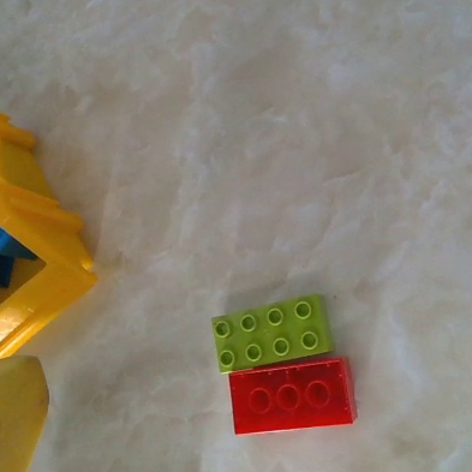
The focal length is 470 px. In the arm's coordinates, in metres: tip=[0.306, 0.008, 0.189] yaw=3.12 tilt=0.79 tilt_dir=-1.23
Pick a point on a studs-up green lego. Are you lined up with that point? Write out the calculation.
Studs-up green lego: at (272, 332)
Spot straight below the gripper: (387, 350)
Gap right in the image ~ -0.059 m
Gap up in the image ~ 0.010 m
Image right, in the arm's axes = (cos(yaw), sin(yaw)) = (cos(3.12), sin(3.12)) = (-1.000, 0.022)
Image up, in the arm's axes = (-sin(yaw), cos(yaw)) = (-0.022, -1.000)
Move = gap right * image right + gap up * image up = -0.059 * (-1.000, 0.022) + 0.010 * (-0.022, -1.000) = (0.059, -0.011) m
New position = tip + move = (0.306, 0.008) + (0.059, -0.011) = (0.365, -0.003) m
Length of the move = sqrt(0.059**2 + (-0.011)**2) = 0.060 m
Lined up (within 0.02 m)? 0.060 >= 0.02, so no
